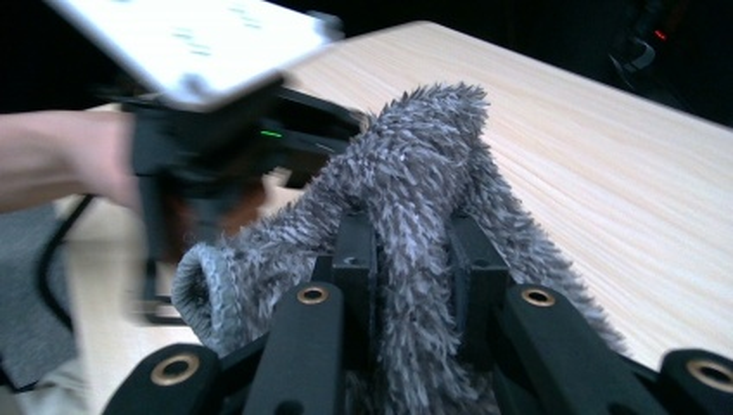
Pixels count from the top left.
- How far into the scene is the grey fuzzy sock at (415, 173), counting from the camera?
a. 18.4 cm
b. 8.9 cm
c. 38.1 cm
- b
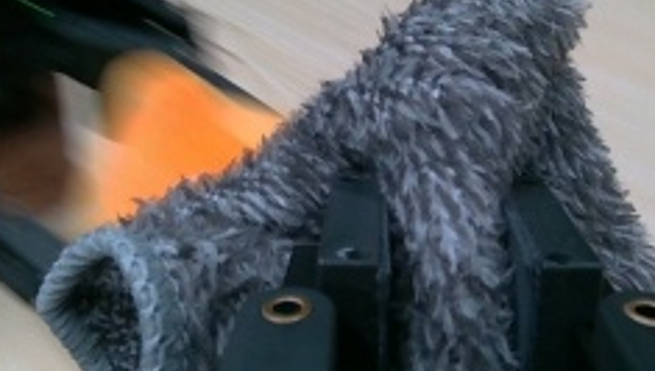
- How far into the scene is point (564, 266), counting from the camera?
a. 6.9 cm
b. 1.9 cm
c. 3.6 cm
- a
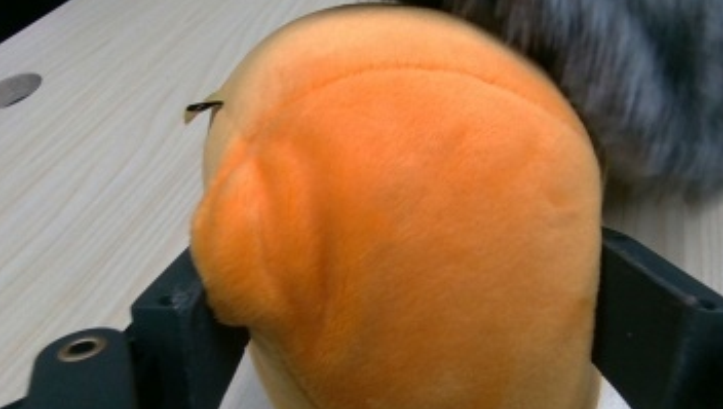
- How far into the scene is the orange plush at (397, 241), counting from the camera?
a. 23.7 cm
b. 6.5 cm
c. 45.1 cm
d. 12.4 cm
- b
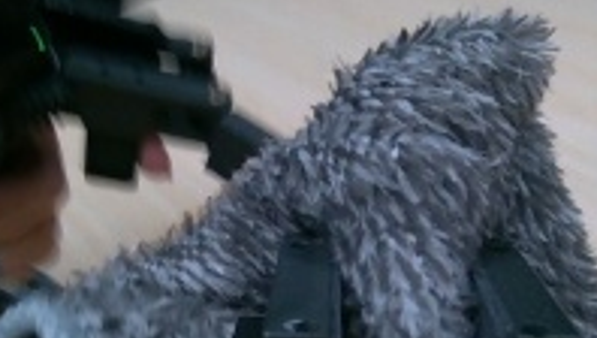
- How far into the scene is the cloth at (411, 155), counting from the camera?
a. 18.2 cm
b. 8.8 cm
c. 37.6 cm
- b
